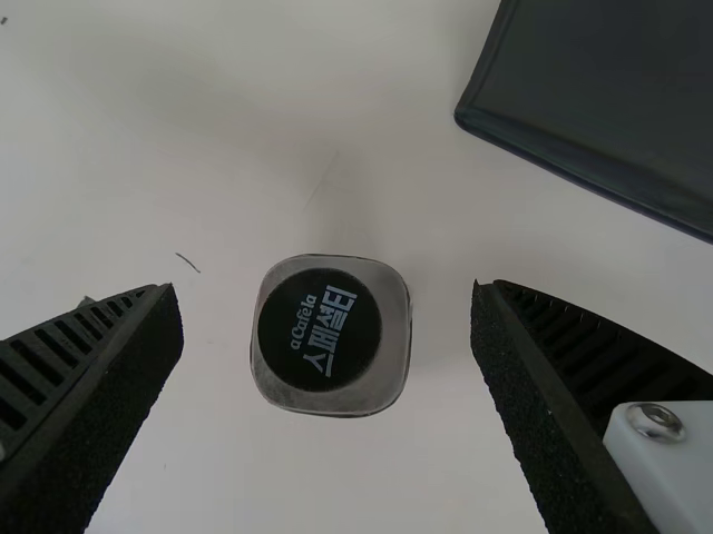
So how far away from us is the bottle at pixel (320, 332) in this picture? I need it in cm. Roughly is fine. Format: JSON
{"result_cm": 13}
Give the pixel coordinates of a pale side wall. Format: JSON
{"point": null}
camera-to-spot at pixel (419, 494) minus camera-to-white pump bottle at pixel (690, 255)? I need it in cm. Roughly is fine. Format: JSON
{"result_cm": null}
